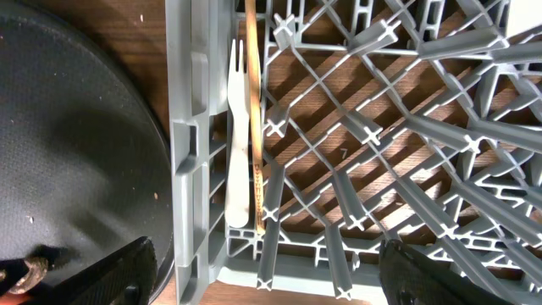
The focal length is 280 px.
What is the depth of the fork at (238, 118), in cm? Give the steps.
Physical size ≈ 16.5 cm
Edge pixels: (236, 227), (241, 40)
Apparent size = √((241 - 236)² + (227 - 40)²) = 187 px
Depth = focal length · physical size / apparent size = 280 · 16.5 / 187 = 24.7 cm
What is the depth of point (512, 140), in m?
0.182
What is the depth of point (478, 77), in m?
0.202
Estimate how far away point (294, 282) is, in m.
0.260
